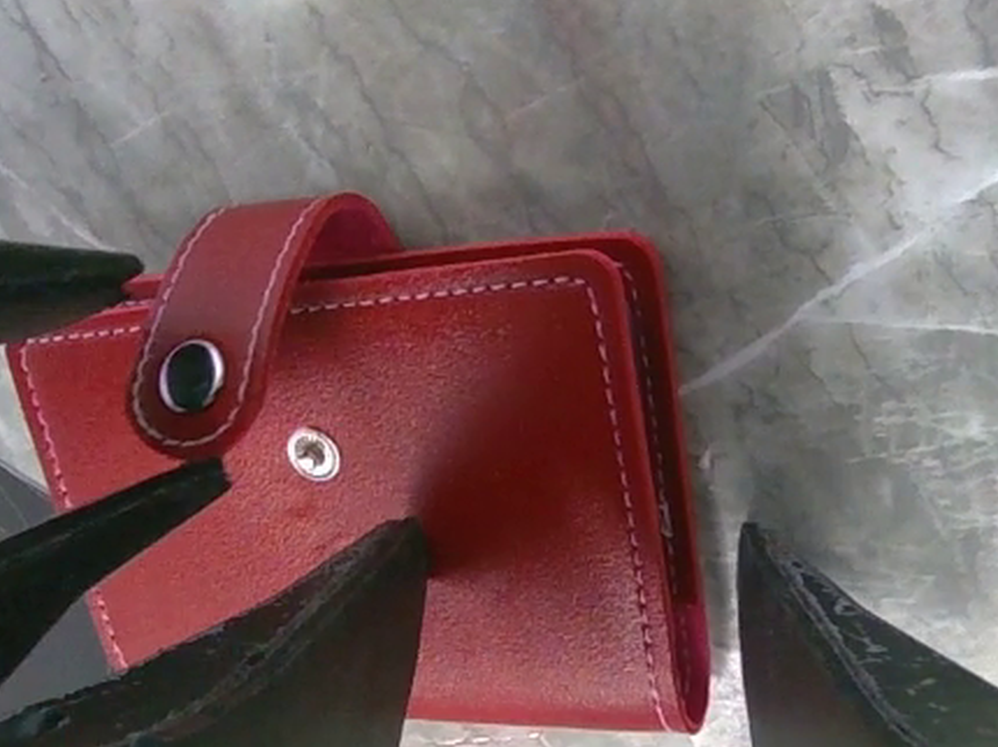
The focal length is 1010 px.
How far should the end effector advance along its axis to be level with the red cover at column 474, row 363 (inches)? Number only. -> 0.5
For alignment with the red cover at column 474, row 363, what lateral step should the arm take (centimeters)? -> left by 1.4
